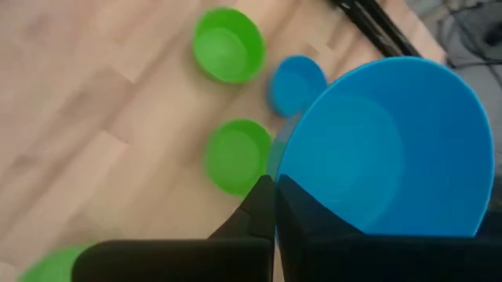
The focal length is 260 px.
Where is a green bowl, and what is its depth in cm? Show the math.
Location: (229, 42)
Edges: (193, 38), (265, 52)
Size in pixels = √((265 - 193)² + (52 - 38)²) = 73 px
Actual size ≈ 11.7 cm
Distance = focal length × actual size / size in pixels = 260 × 11.7 / 73 = 41.7 cm
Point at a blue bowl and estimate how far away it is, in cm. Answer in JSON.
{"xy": [299, 83], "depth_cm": 49.0}
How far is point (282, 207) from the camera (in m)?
0.084
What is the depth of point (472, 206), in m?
0.131
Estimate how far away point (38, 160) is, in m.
0.319
